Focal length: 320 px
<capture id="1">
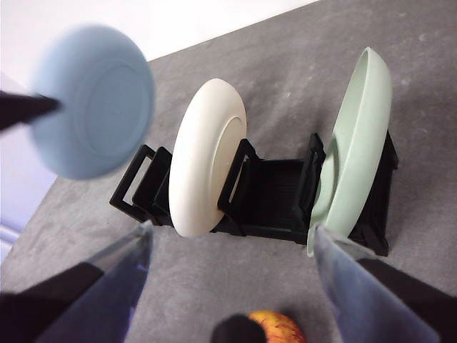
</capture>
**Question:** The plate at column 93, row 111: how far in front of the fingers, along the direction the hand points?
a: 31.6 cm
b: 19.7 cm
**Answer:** b

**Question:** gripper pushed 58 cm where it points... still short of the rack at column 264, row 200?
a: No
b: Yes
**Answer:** a

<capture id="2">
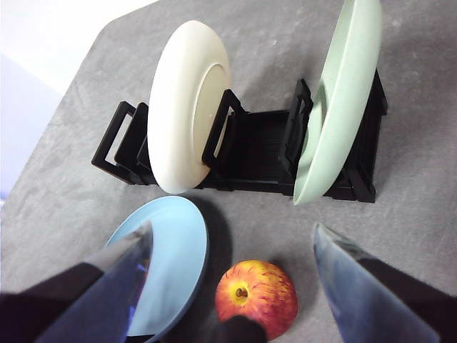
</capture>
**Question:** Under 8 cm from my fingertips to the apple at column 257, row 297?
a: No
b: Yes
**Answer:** a

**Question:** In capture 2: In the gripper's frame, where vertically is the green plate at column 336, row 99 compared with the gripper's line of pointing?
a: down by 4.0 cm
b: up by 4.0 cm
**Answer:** b

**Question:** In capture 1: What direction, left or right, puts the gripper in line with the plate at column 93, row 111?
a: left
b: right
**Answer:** a

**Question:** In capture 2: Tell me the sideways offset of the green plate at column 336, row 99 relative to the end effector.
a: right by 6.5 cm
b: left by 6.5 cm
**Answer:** a

